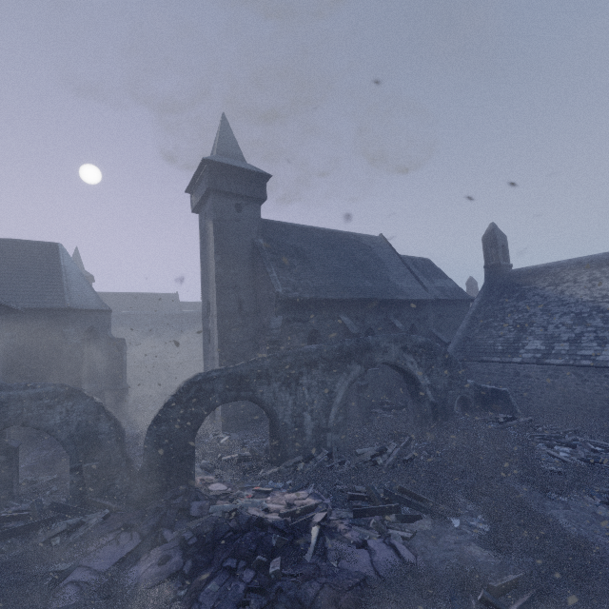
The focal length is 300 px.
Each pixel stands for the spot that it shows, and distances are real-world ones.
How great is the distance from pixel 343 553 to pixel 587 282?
834 inches

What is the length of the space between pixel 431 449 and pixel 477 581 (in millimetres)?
6405

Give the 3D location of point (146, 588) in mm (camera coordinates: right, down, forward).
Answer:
(-3144, 5637, 6043)

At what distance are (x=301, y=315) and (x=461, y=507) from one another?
36.0 feet

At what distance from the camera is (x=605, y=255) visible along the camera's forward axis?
19172 mm

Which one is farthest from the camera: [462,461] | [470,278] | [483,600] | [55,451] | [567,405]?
[470,278]

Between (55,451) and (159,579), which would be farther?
(55,451)

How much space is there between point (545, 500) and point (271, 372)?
9158 mm

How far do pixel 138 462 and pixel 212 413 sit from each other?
6.07m

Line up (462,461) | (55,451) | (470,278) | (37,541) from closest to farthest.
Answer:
(37,541) → (462,461) → (55,451) → (470,278)

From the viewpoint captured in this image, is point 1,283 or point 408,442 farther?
point 1,283

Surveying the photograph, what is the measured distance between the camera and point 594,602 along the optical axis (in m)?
5.55

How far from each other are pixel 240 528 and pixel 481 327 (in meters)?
20.0

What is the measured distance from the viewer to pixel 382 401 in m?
19.6

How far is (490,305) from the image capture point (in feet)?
73.2

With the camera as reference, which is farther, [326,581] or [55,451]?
[55,451]

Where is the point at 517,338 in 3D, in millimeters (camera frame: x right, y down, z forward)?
(13085, 2078, 18734)

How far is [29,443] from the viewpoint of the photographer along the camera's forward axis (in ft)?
49.6

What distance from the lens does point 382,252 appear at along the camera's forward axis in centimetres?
2527

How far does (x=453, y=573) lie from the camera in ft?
20.0

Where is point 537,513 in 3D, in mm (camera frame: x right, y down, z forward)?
(5868, 5268, 7680)

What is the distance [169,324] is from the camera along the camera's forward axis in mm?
38531

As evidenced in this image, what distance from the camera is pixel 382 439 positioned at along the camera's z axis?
43.5 ft
